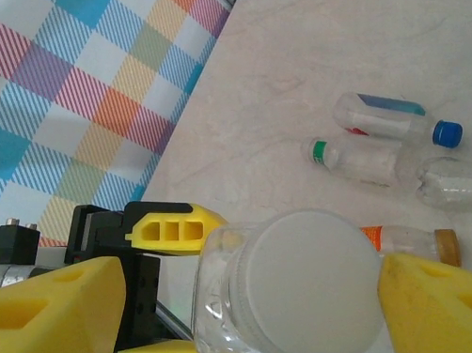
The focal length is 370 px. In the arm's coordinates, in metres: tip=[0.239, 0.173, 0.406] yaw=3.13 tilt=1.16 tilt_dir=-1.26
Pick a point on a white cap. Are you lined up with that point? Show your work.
White cap: pixel (310, 280)
Going straight down, the gripper lands at: (300, 290)
Offset right in the picture ~ 0.002 m
Offset up in the picture ~ 0.003 m
Picture right, in the arm's axes = (cos(yaw), sin(yaw)) = (cos(3.13), sin(3.13)) = (-1.000, 0.012)
Picture up, in the arm's axes = (-sin(yaw), cos(yaw)) = (-0.012, -1.000)
Move = offset right * picture right + offset up * picture up = 0.002 * (-1.000, 0.012) + 0.003 * (-0.012, -1.000) = (-0.002, -0.003) m
New position = tip + move = (0.239, 0.173) + (-0.002, -0.003) = (0.237, 0.170) m
Distance to move = sqrt((-0.002)**2 + (-0.003)**2) = 0.004 m
Lined up (within 0.02 m)? 0.004 < 0.02, so yes
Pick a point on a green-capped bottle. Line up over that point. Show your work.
Green-capped bottle: pixel (357, 161)
Going straight down, the gripper lands at: (300, 290)
Offset right in the picture ~ -0.078 m, after correcting for the viewing angle (in raw pixels, the point is right of the landing spot)
Offset up in the picture ~ 0.220 m
Picture right, in the arm's axes = (cos(yaw), sin(yaw)) = (cos(3.13), sin(3.13)) = (-1.000, 0.012)
Picture up, in the arm's axes = (-sin(yaw), cos(yaw)) = (-0.012, -1.000)
Move = offset right * picture right + offset up * picture up = -0.078 * (-1.000, 0.012) + 0.220 * (-0.012, -1.000) = (0.075, -0.221) m
New position = tip + move = (0.239, 0.173) + (0.075, -0.221) = (0.314, -0.048) m
Distance to move = sqrt(0.075**2 + (-0.221)**2) = 0.233 m
Lined up before moving (within 0.02 m)? 0.233 >= 0.02, so no
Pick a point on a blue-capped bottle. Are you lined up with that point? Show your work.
Blue-capped bottle: pixel (390, 117)
Going straight down, the gripper lands at: (300, 290)
Offset right in the picture ~ -0.022 m, after correcting for the viewing angle (in raw pixels, the point is right of the landing spot)
Offset up in the picture ~ 0.263 m
Picture right, in the arm's axes = (cos(yaw), sin(yaw)) = (cos(3.13), sin(3.13)) = (-1.000, 0.012)
Picture up, in the arm's axes = (-sin(yaw), cos(yaw)) = (-0.012, -1.000)
Move = offset right * picture right + offset up * picture up = -0.022 * (-1.000, 0.012) + 0.263 * (-0.012, -1.000) = (0.019, -0.263) m
New position = tip + move = (0.239, 0.173) + (0.019, -0.263) = (0.258, -0.090) m
Distance to move = sqrt(0.019**2 + (-0.263)**2) = 0.264 m
Lined up (within 0.02 m)? 0.264 >= 0.02, so no
